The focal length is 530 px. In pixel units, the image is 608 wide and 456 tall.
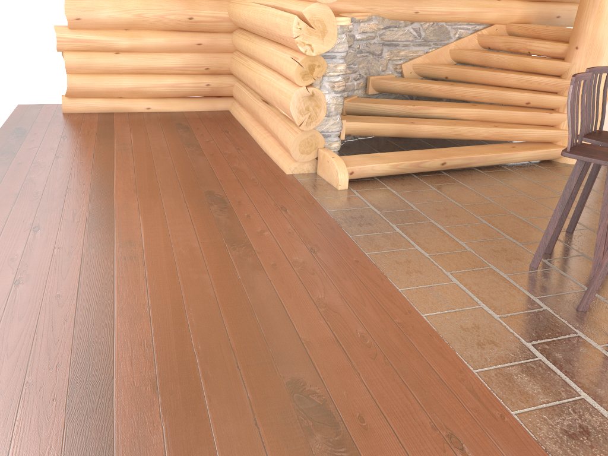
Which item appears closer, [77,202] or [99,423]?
[99,423]

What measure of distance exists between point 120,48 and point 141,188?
10.9ft

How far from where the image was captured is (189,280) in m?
3.37

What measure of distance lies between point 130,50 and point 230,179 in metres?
3.32

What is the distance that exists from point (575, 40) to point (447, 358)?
185 inches

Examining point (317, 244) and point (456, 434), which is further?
point (317, 244)

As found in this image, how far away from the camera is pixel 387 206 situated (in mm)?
4688

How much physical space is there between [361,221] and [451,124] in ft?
7.13

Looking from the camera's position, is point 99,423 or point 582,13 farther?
point 582,13

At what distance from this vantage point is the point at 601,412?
8.05 ft

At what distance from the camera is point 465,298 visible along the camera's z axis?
3.33m

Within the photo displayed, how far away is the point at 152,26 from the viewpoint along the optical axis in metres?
7.21

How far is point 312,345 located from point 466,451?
0.94 metres

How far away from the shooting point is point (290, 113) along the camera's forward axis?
16.7 feet

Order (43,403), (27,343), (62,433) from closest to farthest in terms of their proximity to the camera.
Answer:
(62,433) → (43,403) → (27,343)

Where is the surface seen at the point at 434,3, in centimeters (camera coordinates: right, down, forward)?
(158, -272, 638)

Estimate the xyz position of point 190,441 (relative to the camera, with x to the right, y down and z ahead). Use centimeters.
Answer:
(-47, 89, 219)

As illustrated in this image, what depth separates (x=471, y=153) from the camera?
18.7 feet

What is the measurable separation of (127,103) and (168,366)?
18.9ft

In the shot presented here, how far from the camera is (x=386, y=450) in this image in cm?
219

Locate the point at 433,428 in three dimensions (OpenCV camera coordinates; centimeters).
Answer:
(57, 88, 232)

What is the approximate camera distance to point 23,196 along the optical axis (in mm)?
4524

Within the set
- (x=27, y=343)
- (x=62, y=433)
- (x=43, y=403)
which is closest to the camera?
(x=62, y=433)
